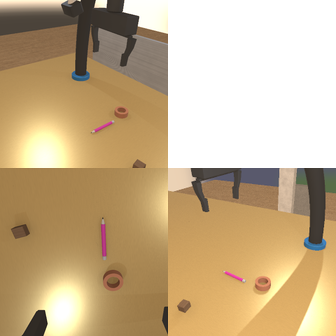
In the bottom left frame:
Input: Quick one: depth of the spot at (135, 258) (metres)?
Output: 0.404
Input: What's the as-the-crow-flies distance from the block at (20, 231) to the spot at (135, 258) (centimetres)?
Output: 26.7
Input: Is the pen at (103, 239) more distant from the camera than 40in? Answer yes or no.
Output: No.
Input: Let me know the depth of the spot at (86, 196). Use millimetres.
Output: 363
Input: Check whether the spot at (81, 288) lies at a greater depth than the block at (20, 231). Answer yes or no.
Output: Yes.
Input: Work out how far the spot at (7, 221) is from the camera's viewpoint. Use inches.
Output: 15.7
